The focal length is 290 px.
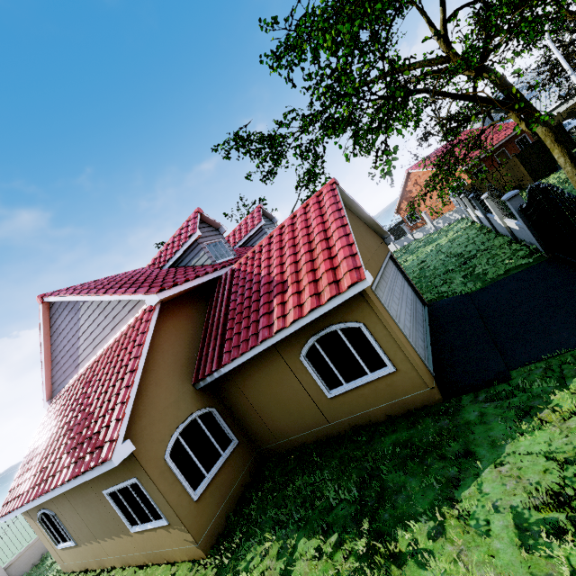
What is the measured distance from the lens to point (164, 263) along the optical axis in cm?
1362

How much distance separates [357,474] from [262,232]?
46.9 ft

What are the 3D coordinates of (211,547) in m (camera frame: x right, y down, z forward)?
(-1.87, 6.30, 6.99)

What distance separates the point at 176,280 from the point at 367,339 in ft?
22.4

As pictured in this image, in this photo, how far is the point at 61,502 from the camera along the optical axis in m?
9.52

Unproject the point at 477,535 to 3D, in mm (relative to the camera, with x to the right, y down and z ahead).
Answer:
(2503, 3264, 3805)

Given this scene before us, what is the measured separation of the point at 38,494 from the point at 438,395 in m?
11.6

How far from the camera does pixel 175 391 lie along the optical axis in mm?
8367

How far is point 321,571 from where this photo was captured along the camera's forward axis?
4.73 metres

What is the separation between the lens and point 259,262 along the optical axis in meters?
9.73

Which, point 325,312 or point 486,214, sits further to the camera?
point 486,214

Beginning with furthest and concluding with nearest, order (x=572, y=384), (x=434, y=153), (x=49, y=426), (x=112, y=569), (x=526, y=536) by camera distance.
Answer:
1. (x=434, y=153)
2. (x=49, y=426)
3. (x=112, y=569)
4. (x=572, y=384)
5. (x=526, y=536)

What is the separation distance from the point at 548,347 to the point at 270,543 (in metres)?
7.03

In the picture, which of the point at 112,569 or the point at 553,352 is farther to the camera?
the point at 112,569

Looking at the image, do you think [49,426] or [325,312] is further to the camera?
[49,426]

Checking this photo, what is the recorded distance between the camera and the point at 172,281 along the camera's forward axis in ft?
33.2

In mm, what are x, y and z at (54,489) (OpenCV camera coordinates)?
(-6551, 5642, 8078)

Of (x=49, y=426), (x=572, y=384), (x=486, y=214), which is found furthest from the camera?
(x=486, y=214)

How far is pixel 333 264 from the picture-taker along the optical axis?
22.3 feet

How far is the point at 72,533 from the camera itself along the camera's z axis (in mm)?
9945

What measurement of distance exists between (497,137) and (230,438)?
35367 millimetres

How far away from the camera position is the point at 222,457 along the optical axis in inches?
328

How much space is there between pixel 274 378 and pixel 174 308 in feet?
14.2
